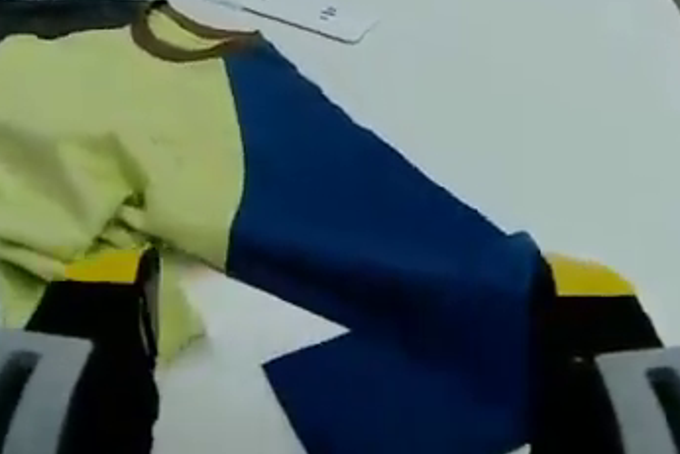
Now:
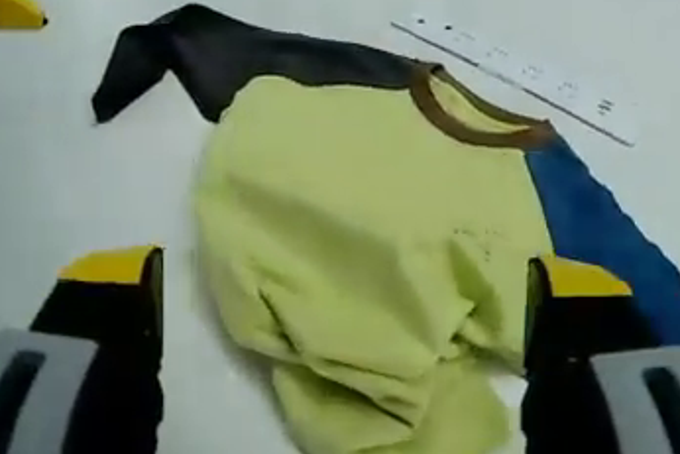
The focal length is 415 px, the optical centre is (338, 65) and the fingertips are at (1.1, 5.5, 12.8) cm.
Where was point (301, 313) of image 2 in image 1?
out of view
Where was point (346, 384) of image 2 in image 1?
[27, 268]
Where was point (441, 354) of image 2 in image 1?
[99, 236]
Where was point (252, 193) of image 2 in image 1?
out of view
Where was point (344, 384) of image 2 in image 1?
[25, 268]
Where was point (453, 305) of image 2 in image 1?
[110, 193]
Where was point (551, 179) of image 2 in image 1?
[249, 80]
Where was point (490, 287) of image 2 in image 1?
[147, 177]
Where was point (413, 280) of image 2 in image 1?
[69, 170]
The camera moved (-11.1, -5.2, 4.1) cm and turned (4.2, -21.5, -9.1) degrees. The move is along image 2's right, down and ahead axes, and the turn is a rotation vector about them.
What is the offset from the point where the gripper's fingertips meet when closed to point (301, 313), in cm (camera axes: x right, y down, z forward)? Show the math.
Match in image 1: out of view, so can't triangulate
Depth by eye ~ 16.9 cm
Right of the camera ~ -1.7 cm
Down from the camera ~ 11.6 cm
From the fingertips = (right, down, depth) - fingertips = (-1.7, 11.6, 16.9) - (1.1, 5.5, 12.8) = (-2.8, 6.1, 4.1) cm
Between the fingers? no
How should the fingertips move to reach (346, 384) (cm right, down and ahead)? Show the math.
Match in image 1: (27, 268)
Lens distortion: too large to triangulate
Depth by eye ~ 14.1 cm
Right of the camera ~ 0.3 cm
Down from the camera ~ 13.9 cm
From the fingertips = (right, down, depth) - fingertips = (0.3, 13.9, 14.1) - (1.1, 5.5, 12.8) = (-0.8, 8.4, 1.3) cm
Between the fingers? no
